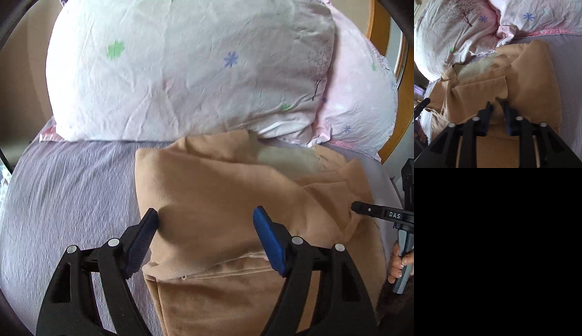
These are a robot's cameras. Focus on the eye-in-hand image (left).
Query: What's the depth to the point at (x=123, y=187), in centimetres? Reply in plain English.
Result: Seen from the camera, the point at (x=123, y=187) lies at a depth of 17.4 centimeters.
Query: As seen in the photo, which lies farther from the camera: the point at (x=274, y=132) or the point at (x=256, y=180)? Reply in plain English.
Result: For the point at (x=274, y=132) versus the point at (x=256, y=180), the deeper object is the point at (x=274, y=132).
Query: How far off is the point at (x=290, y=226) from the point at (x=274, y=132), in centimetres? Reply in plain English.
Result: The actual distance between the point at (x=274, y=132) and the point at (x=290, y=226) is close to 16.1 centimeters.
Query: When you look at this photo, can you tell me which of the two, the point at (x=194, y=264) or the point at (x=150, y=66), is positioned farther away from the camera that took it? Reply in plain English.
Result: Between the point at (x=194, y=264) and the point at (x=150, y=66), the object deeper in the scene is the point at (x=150, y=66).
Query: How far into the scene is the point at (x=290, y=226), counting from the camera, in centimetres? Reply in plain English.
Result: The z-distance from the camera to the point at (x=290, y=226) is 14.4 centimeters.
